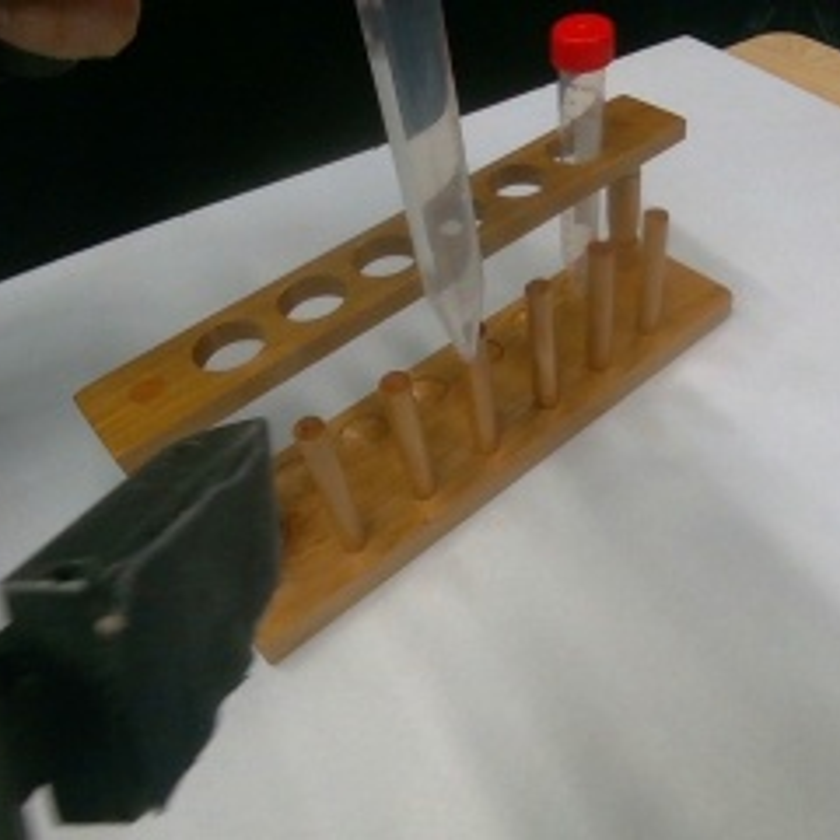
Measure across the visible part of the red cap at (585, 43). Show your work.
Real size ≈ 2.1 cm
Endpoints: (551, 43), (614, 43)
Size in the image = 614 - 551 = 63 px
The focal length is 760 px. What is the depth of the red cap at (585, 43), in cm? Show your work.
Distance from the camera = focal length × real size / size in the image = 760 × 2.1 / 63 = 25.3 cm
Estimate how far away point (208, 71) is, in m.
0.944
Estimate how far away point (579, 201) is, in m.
0.282
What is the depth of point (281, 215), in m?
0.434
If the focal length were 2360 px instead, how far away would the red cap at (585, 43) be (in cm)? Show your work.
Distance from the camera = focal length × real size / size in the image = 2360 × 2.1 / 63 = 78.7 cm
